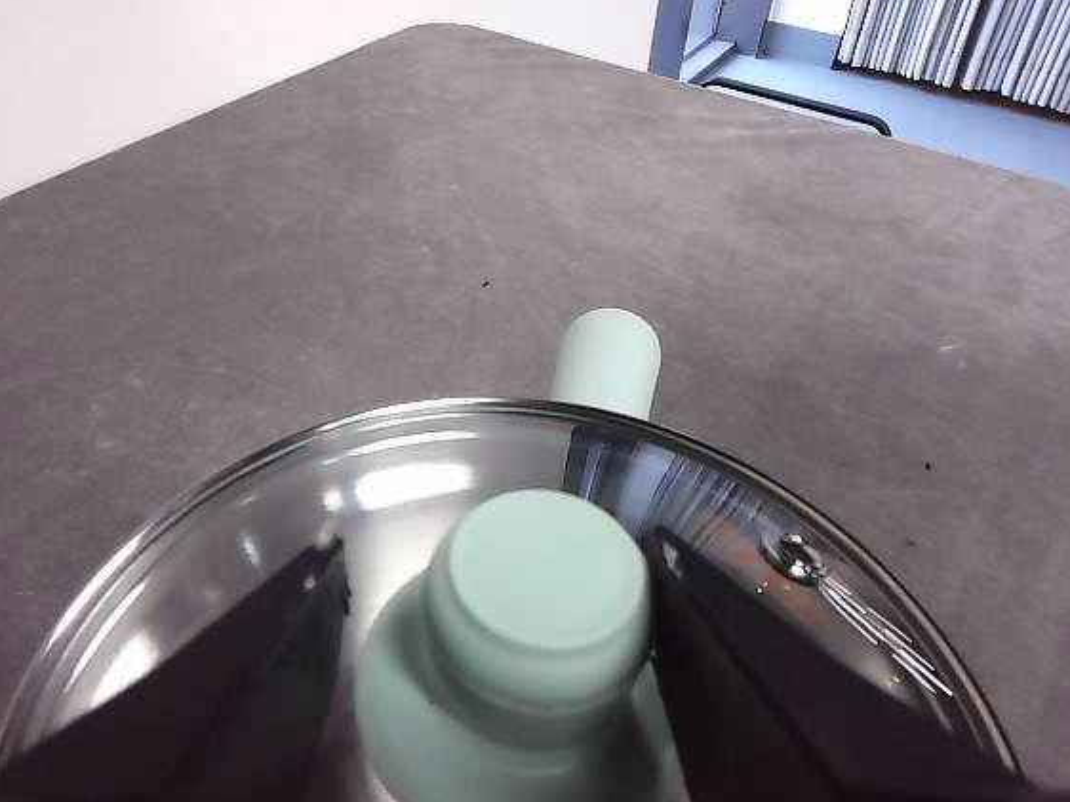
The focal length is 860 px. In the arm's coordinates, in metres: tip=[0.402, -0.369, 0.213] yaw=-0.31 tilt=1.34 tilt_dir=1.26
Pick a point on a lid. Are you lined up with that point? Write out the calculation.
Lid: pixel (385, 479)
Spot straight below the gripper: (501, 559)
Offset right in the picture ~ -0.023 m
Offset up in the picture ~ 0.046 m
Picture right, in the arm's axes = (cos(yaw), sin(yaw)) = (cos(-0.31), sin(-0.31)) = (0.952, -0.305)
Picture up, in the arm's axes = (-sin(yaw), cos(yaw)) = (0.305, 0.952)
Move = offset right * picture right + offset up * picture up = -0.023 * (0.952, -0.305) + 0.046 * (0.305, 0.952) = (-0.008, 0.051) m
Goal = tip + move = (0.402, -0.369) + (-0.008, 0.051) = (0.394, -0.318) m
Length of the move = sqrt((-0.008)**2 + 0.051**2) = 0.052 m
Lined up (within 0.02 m)? 0.052 >= 0.02, so no
